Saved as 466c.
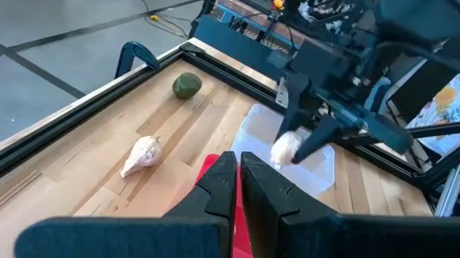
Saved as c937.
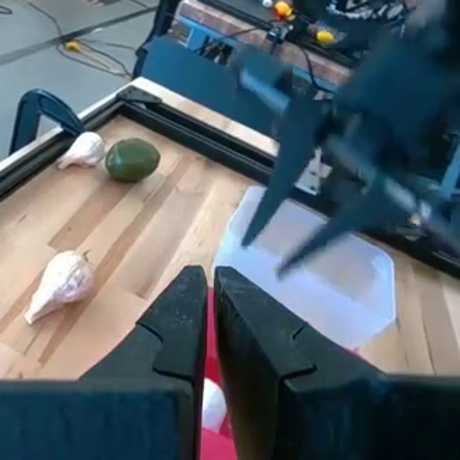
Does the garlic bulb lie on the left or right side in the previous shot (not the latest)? left
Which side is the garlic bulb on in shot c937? left
